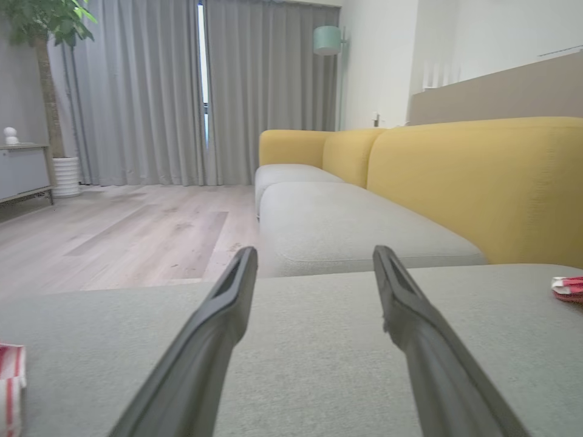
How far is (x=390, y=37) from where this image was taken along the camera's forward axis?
2090mm

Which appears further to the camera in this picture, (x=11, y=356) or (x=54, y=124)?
(x=54, y=124)

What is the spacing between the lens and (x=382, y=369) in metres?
0.268

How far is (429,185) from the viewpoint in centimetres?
106.6

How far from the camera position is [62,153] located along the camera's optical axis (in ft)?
9.318

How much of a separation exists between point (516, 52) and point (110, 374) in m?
1.877

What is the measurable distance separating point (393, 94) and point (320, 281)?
6.468ft

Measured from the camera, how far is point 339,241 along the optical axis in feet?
2.347

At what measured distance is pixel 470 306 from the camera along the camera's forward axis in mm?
371

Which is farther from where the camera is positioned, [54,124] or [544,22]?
[54,124]

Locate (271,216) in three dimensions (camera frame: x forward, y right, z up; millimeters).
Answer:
(1041, -69, 7)

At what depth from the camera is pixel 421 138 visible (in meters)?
1.169

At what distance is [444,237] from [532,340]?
496 mm

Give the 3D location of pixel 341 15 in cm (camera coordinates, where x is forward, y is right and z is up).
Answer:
(332.8, 56.0, 226.8)

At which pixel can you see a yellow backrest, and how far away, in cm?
(496, 181), 74.7 cm

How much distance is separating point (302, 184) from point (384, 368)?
4.121ft

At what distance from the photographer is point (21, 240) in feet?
5.624

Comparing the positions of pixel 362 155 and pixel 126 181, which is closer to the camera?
pixel 362 155
